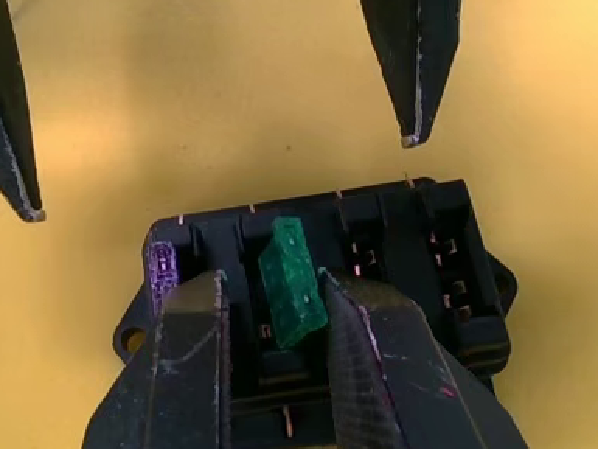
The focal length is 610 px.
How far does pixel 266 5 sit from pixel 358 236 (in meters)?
0.087

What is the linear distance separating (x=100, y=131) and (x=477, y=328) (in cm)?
10.2

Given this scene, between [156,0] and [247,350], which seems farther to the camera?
[156,0]

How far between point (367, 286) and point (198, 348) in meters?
0.031

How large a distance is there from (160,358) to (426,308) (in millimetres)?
58

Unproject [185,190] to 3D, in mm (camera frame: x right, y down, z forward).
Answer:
(-28, -8, 146)

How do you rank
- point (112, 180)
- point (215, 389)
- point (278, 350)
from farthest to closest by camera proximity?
point (112, 180), point (278, 350), point (215, 389)

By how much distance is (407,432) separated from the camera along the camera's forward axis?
64 millimetres

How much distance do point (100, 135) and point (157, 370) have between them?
101mm

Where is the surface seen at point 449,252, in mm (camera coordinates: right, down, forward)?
(28, 5, 119)

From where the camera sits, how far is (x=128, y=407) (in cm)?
6.4

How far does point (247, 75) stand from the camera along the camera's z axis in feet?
0.532

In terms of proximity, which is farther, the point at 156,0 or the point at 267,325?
the point at 156,0

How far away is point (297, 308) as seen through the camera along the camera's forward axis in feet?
0.323

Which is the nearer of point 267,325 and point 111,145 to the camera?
point 267,325

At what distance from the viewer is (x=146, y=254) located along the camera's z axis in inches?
4.41

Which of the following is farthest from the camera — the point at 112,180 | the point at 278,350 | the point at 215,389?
the point at 112,180

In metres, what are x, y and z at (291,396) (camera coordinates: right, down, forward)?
(-0.002, 0.030, 0.105)

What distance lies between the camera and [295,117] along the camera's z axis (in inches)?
6.15

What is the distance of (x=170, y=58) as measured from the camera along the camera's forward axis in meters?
0.165

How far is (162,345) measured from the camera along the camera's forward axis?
2.79 inches

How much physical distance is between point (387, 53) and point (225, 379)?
0.261 ft

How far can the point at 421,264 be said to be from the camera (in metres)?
0.115
